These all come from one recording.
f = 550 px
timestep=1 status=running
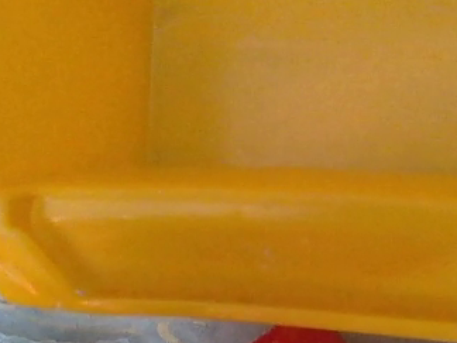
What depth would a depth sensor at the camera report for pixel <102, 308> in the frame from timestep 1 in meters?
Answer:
approx. 0.085 m
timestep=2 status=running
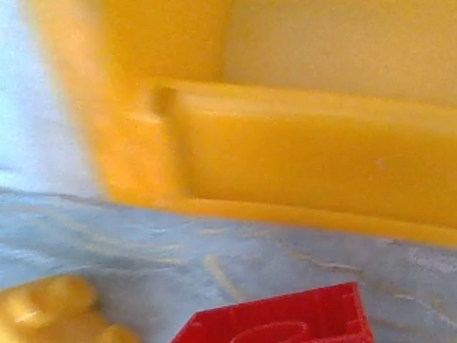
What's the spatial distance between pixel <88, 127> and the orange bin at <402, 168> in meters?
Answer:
approx. 0.049 m
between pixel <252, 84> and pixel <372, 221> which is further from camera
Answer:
pixel <252, 84>
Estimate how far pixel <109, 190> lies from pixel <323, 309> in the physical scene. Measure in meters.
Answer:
approx. 0.042 m
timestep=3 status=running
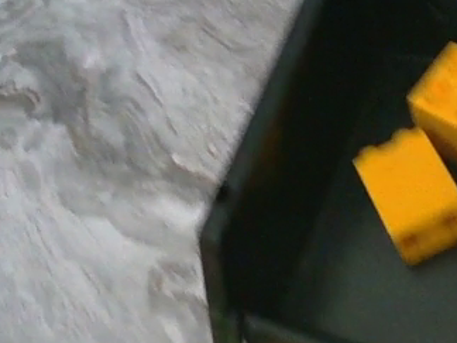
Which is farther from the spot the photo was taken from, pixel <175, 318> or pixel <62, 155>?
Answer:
pixel <62, 155>
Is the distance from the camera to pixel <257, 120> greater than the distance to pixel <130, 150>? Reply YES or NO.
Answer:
NO
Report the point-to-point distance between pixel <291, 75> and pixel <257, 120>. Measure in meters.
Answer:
approx. 0.022 m
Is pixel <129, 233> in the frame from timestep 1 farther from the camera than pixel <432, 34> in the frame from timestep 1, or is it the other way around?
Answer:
pixel <432, 34> in the frame from timestep 1
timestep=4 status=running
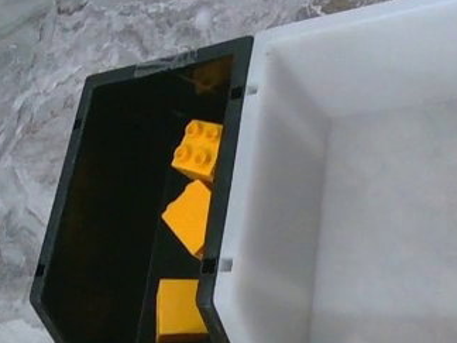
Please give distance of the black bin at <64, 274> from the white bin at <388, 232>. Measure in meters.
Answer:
approx. 0.180 m
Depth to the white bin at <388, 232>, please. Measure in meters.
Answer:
approx. 0.286 m
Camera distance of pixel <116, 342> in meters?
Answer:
approx. 0.336 m
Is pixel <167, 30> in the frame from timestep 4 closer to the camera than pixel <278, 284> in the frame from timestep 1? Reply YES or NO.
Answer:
NO
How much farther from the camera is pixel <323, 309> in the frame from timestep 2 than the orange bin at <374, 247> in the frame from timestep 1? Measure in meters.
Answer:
0.028 m
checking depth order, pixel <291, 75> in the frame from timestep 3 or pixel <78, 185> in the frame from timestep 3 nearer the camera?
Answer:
pixel <291, 75> in the frame from timestep 3
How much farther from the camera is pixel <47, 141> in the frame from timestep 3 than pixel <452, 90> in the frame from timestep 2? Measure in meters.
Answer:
0.247 m
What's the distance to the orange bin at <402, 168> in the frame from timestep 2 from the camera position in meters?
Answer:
approx. 0.081 m
